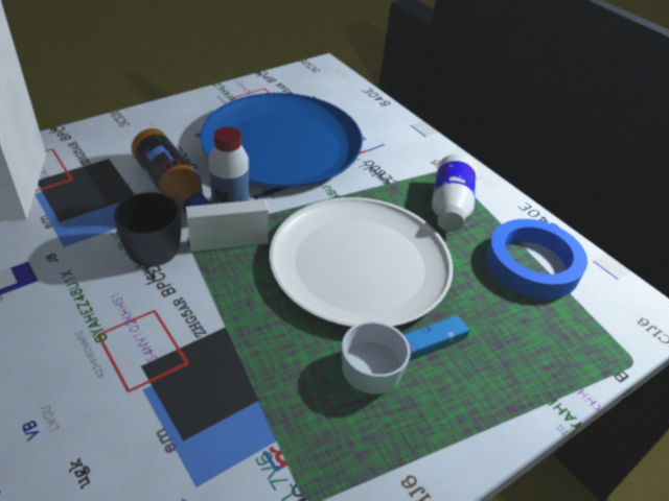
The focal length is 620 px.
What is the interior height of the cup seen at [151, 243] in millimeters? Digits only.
51
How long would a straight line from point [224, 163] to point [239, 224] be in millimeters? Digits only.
70
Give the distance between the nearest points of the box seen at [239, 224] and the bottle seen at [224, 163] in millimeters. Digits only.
27
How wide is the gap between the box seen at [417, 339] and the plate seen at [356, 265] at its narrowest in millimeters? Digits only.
12
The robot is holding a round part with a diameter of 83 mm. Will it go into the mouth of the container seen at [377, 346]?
No.
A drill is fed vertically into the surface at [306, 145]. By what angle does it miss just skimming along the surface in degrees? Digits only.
90
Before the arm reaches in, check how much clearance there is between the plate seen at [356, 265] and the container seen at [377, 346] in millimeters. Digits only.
9
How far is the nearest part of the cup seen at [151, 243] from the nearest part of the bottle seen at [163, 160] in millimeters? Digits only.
16
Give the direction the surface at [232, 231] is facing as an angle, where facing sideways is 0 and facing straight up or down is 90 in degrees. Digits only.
0
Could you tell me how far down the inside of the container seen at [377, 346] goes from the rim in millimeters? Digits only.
27
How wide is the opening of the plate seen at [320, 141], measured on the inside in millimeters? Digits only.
215
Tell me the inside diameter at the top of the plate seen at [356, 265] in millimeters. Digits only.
196
